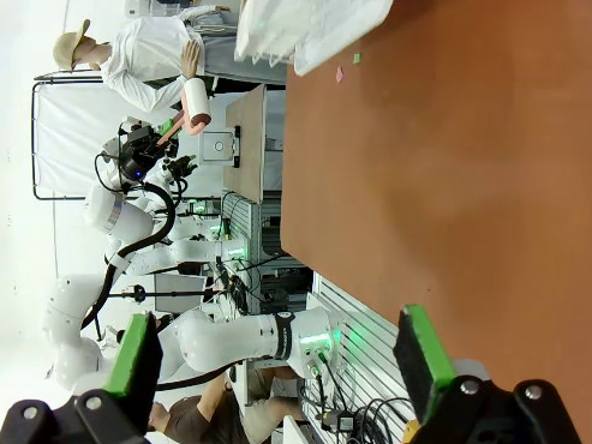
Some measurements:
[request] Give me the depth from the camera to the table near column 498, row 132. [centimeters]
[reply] 47.1cm
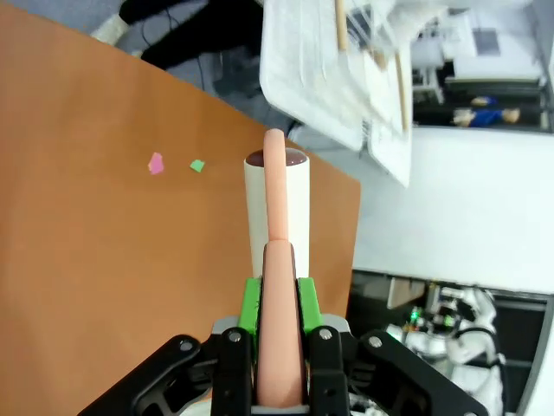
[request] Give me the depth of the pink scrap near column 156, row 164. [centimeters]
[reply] 45.2cm
